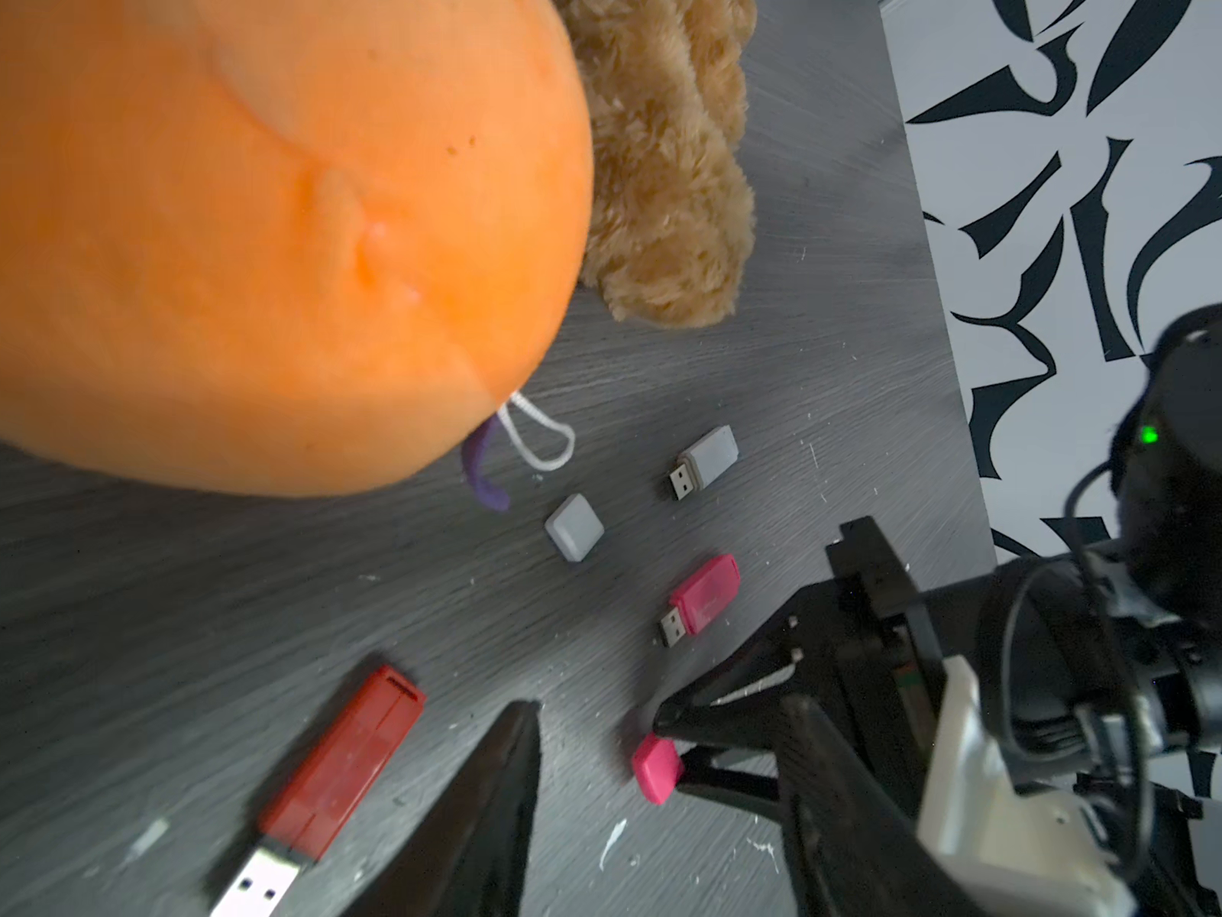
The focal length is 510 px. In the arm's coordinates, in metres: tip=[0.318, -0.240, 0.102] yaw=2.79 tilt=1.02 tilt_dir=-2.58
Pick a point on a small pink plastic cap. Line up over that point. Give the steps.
Small pink plastic cap: at (654, 762)
Going straight down, the gripper lands at: (448, 678)
Offset right in the picture ≈ 0.074 m
Offset up in the picture ≈ -0.033 m
Picture right, in the arm's axes = (cos(yaw), sin(yaw)) = (cos(2.79), sin(2.79)) = (-0.939, 0.344)
Picture up, in the arm's axes = (-sin(yaw), cos(yaw)) = (-0.344, -0.939)
Move = offset right × picture right + offset up × picture up = 0.074 × (-0.939, 0.344) + (-0.033) × (-0.344, -0.939) = (-0.058, 0.056) m
New position = tip + move = (0.318, -0.240) + (-0.058, 0.056) = (0.260, -0.184) m
Length of the move = √((-0.058)² + 0.056²) = 0.081 m
Lined up before moving (within 0.02 m)? 0.081 ≥ 0.02, so no
